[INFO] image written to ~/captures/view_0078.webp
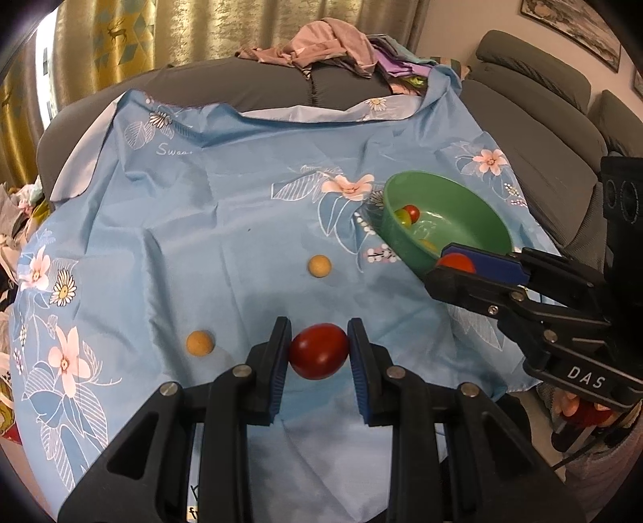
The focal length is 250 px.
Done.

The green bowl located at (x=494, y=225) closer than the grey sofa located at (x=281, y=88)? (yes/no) Yes.
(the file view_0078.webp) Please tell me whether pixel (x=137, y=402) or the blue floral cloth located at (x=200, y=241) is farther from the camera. The blue floral cloth located at (x=200, y=241).
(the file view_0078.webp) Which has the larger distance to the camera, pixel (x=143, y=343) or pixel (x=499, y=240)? Pixel (x=499, y=240).
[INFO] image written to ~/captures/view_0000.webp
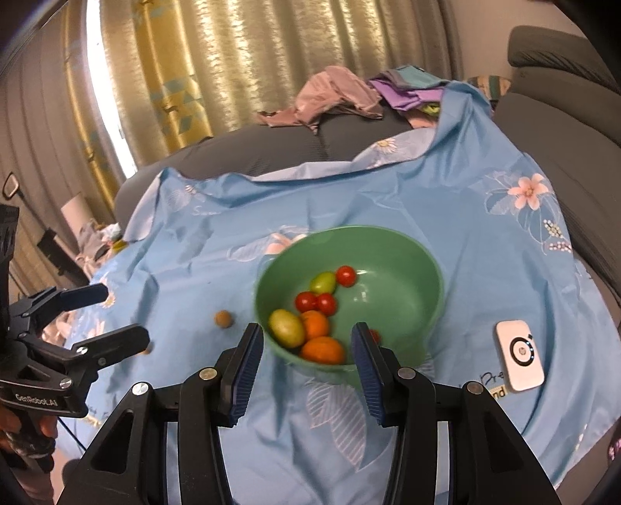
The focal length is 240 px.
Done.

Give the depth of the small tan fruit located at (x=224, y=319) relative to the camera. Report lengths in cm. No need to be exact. 32 cm.
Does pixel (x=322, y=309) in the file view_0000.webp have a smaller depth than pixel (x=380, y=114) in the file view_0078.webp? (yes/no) Yes.
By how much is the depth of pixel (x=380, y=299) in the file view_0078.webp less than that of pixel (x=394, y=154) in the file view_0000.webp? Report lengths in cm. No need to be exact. 27 cm.
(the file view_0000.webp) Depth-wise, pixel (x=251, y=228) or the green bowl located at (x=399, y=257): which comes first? The green bowl located at (x=399, y=257).
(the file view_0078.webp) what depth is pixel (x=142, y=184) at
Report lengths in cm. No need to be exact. 34 cm.
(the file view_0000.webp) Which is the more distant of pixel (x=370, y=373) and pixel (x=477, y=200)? Pixel (x=477, y=200).
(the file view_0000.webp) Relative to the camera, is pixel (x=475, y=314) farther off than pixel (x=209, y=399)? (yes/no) Yes.
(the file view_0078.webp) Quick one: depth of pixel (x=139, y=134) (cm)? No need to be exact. 36 cm.
